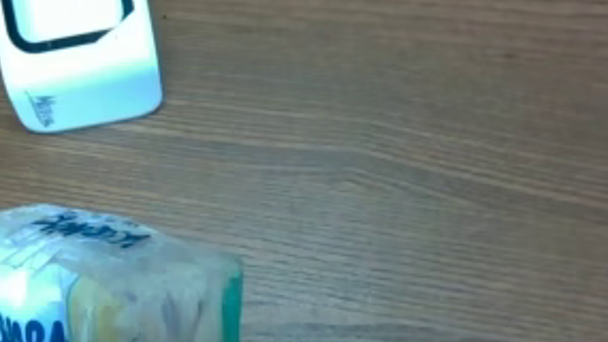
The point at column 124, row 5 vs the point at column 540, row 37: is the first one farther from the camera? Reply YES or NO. NO
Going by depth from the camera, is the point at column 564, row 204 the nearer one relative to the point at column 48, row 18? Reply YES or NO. NO
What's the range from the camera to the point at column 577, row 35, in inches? 19.4 in
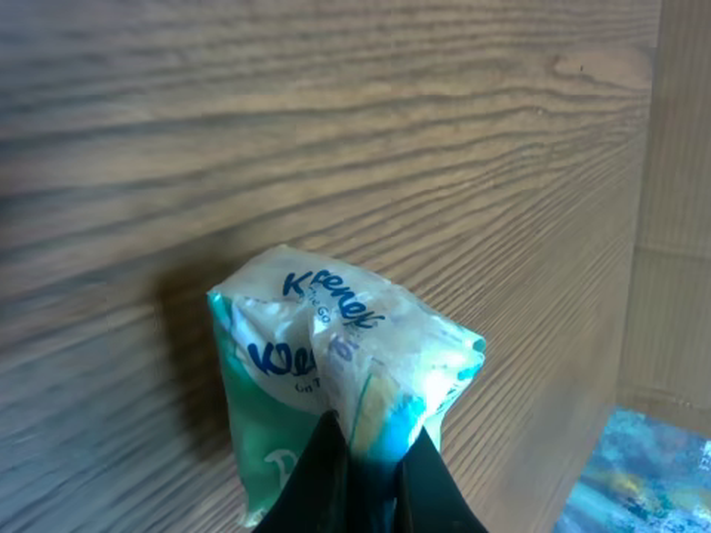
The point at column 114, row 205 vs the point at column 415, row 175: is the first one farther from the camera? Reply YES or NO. NO
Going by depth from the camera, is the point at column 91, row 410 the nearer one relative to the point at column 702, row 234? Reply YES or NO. YES
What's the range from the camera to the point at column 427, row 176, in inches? 7.4 in
